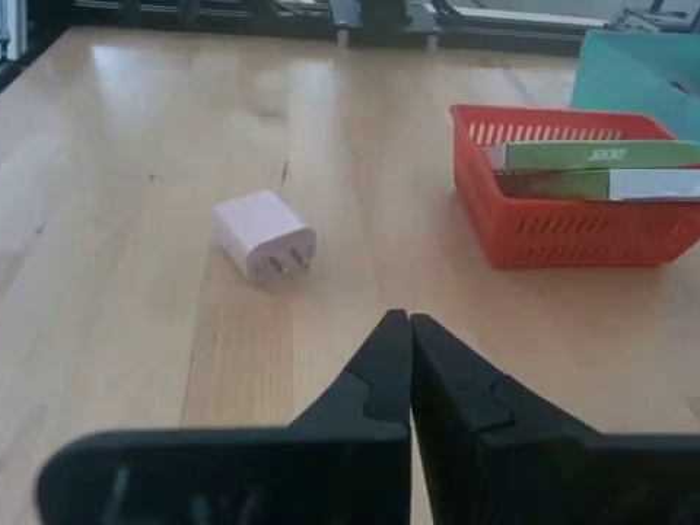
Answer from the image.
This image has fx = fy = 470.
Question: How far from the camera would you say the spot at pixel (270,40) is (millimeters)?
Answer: Approximately 531 mm.

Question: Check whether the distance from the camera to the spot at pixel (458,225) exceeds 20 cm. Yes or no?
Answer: Yes.

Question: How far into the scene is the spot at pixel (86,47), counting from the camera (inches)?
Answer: Approximately 18.7 in.

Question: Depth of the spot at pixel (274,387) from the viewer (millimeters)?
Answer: Approximately 209 mm.

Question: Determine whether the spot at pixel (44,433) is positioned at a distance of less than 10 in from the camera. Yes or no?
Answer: Yes.

